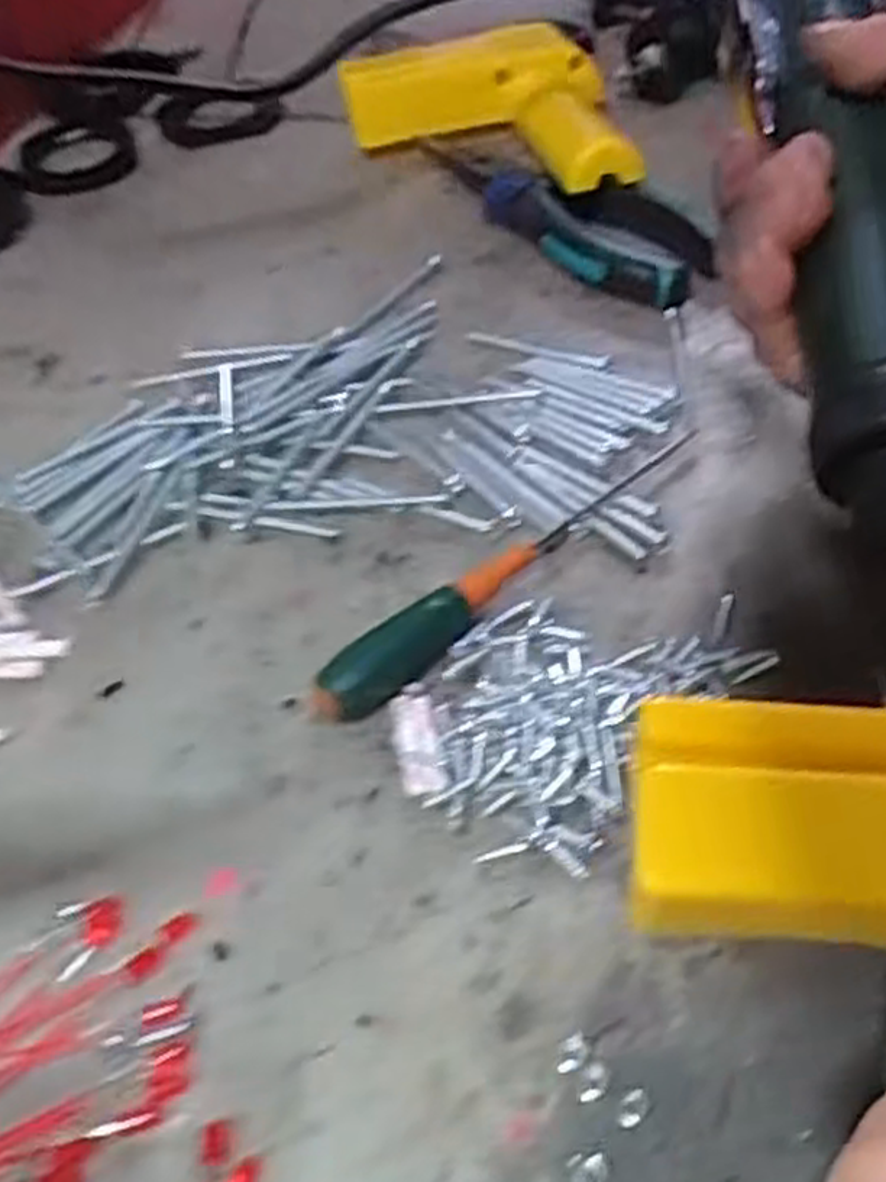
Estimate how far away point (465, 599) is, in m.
0.312
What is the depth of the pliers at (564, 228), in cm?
44.6
